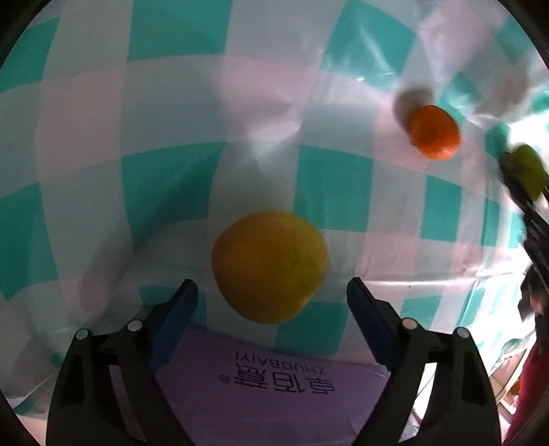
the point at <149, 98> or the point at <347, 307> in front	The point at <149, 98>
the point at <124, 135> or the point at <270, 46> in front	The point at <270, 46>
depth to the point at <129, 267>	14.6 centimeters
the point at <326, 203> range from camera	14.9 centimeters
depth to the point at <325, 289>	15.8 centimeters
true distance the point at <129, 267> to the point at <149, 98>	13.5 centimeters
